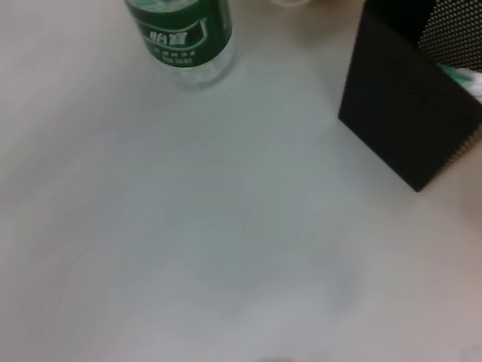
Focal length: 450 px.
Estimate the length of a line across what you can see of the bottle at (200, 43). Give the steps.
True size ≈ 5.8 cm
Endpoints: (144, 43), (233, 43)
Size in the image = 233 - 144 = 89 px
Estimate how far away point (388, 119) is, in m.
0.252
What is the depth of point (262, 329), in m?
0.268
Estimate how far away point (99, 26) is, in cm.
34.7
